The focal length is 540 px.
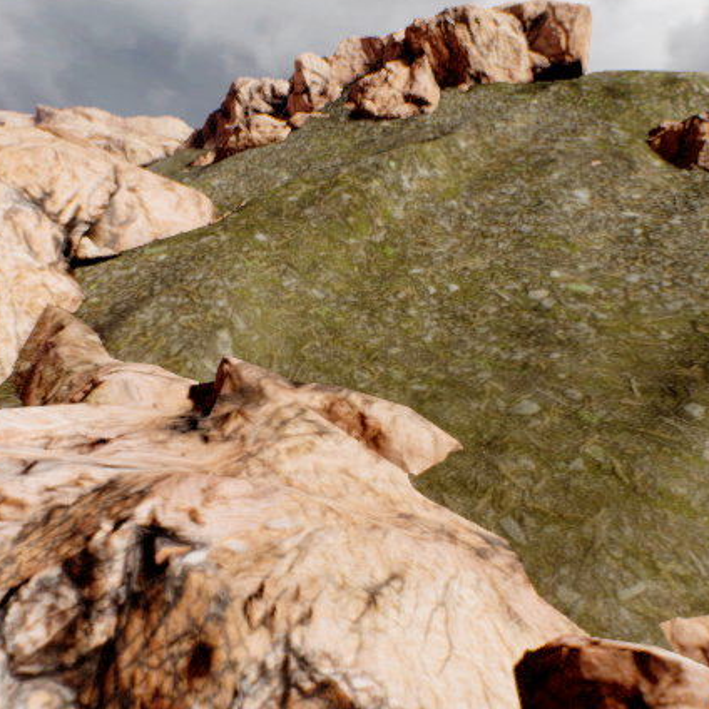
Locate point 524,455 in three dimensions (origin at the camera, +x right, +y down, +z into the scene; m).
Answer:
(6.72, 4.06, 21.11)

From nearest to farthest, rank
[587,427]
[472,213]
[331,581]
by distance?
[331,581] → [587,427] → [472,213]

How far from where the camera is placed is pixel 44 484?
13.2 m

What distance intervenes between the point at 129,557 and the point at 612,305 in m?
30.7

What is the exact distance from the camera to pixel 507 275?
38.1m

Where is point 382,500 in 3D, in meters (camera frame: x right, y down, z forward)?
(0.89, 4.81, 17.27)

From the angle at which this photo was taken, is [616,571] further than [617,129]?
No

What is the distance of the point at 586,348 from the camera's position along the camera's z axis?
28479 mm

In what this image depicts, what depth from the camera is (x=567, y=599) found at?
15026 mm

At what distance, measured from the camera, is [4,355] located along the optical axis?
29347 mm

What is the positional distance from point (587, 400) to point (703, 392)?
15.3 feet

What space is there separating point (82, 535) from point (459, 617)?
7948mm

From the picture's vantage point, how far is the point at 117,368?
25775 millimetres

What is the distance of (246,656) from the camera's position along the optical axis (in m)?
8.70

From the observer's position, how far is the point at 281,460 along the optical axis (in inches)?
716

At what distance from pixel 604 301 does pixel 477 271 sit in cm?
926

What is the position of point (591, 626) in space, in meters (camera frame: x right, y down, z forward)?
(6.41, 7.40, 14.25)

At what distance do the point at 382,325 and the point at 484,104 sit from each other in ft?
169

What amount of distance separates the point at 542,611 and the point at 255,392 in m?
13.8

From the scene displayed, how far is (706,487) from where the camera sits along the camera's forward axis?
18508 mm

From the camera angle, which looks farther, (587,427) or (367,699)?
(587,427)

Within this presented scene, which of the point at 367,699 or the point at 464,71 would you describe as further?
the point at 464,71

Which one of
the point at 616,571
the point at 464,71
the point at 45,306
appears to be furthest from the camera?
the point at 464,71
